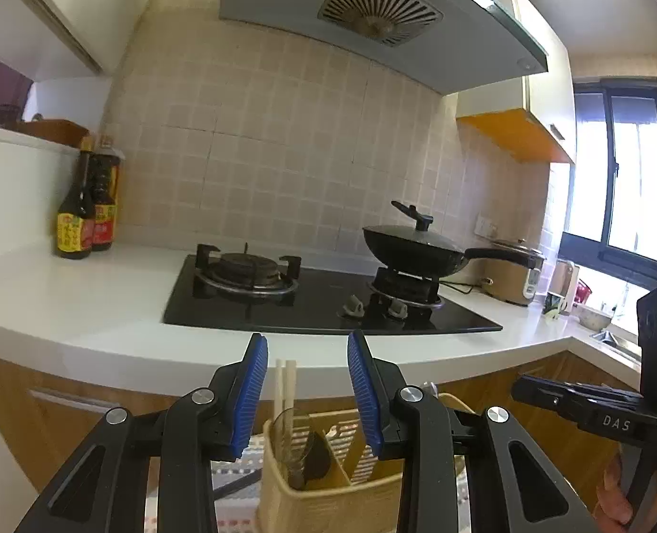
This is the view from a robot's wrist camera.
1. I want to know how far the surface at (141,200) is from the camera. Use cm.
~70.1 centimetres.
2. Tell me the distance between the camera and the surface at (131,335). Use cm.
~28.4 centimetres.
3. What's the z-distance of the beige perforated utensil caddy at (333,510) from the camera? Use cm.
~14.3 centimetres.
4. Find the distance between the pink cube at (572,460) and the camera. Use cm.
Pink cube not visible.
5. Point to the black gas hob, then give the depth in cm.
(328,301), 57.7 centimetres
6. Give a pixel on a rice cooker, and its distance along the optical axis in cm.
(511,277), 101.5 centimetres
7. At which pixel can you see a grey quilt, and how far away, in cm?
No grey quilt visible.
